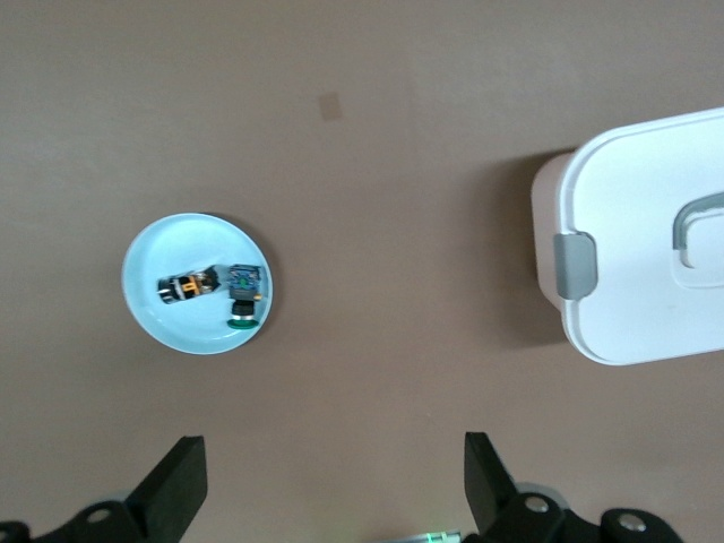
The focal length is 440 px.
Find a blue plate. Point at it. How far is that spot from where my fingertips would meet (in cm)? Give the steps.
Where the fingertips would meet: pixel (338, 442), depth ≈ 16.4 cm
Blue plate: pixel (187, 242), depth ≈ 55.4 cm
Ahead = object depth - fingertip depth = 55.4 - 16.4 = 39.0 cm
Right of the fingertips ≈ -21.6 cm
Down from the fingertips ≈ -10.5 cm
Straight-line distance = sqrt(ahead^2 + right^2 + down^2) = sqrt(39.0^2 + (-21.6)^2 + (-10.5)^2) = 45.8 cm
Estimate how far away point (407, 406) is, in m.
0.622
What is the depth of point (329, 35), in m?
0.502
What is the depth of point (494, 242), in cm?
56.6
